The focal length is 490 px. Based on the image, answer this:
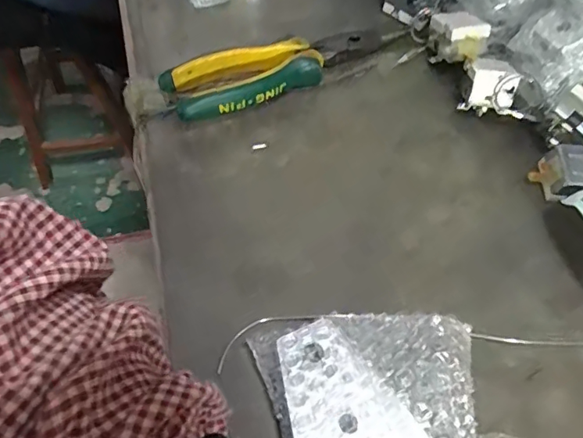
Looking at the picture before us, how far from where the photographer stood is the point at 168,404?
0.142m

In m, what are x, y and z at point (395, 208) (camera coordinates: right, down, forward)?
(0.066, -0.007, 0.315)

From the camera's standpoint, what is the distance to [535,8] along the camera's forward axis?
337mm

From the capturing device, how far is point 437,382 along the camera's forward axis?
0.717 ft

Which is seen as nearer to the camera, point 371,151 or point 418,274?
point 418,274

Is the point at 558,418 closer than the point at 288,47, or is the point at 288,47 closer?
the point at 558,418

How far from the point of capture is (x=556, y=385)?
256 millimetres

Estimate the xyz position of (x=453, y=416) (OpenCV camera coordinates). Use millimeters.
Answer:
(70, 86, 213)

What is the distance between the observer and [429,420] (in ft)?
0.695

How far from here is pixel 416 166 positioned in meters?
0.332

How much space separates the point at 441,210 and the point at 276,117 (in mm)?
129

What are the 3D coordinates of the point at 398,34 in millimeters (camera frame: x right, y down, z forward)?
(84, -143, 382)

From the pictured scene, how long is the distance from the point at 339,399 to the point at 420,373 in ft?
0.126

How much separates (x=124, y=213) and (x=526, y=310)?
1.131 m

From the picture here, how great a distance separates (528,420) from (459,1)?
0.298 metres

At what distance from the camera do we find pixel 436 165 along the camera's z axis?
0.332 meters

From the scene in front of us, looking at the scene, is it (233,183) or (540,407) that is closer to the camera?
(540,407)

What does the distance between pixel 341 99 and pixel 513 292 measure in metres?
0.176

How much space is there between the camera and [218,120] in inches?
13.15

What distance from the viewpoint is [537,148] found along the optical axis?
0.335 m

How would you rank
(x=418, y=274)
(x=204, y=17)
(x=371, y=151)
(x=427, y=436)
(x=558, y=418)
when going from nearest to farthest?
(x=427, y=436), (x=558, y=418), (x=418, y=274), (x=371, y=151), (x=204, y=17)

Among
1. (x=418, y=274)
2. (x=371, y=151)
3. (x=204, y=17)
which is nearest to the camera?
(x=418, y=274)

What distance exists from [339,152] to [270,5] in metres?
0.190
